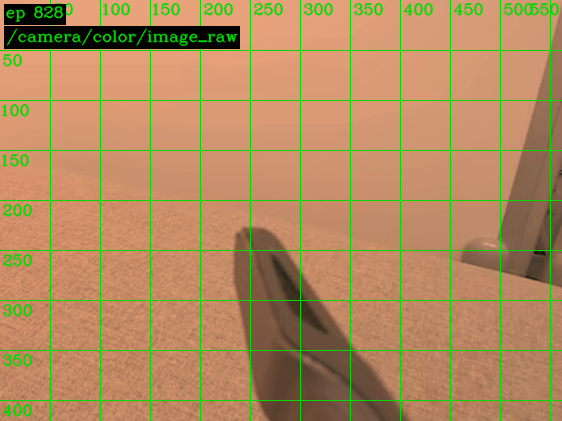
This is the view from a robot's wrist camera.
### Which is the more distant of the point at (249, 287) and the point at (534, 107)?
the point at (534, 107)

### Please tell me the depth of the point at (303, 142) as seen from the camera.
70.0 centimetres

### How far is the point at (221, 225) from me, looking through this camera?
42.1 centimetres

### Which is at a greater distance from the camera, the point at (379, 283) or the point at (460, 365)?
the point at (379, 283)

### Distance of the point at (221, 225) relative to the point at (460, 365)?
17.1 centimetres

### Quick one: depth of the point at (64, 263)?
34.0 centimetres

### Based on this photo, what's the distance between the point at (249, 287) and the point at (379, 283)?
27.3 centimetres

